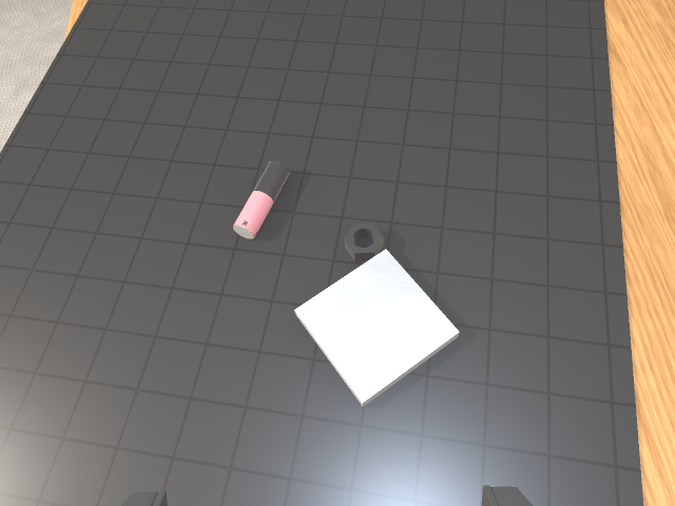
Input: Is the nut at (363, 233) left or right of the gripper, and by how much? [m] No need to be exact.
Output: Right: 0.02 meters.
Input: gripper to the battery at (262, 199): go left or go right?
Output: Left.
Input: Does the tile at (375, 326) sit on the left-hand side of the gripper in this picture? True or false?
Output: False.
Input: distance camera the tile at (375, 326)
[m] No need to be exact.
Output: Around 0.29 meters.
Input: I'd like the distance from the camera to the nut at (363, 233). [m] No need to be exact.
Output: Around 0.32 meters.
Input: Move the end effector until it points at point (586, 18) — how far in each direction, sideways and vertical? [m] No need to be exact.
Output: Right: 0.19 meters; up: 0.16 meters.
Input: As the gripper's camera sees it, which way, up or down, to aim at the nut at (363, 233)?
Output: Up.
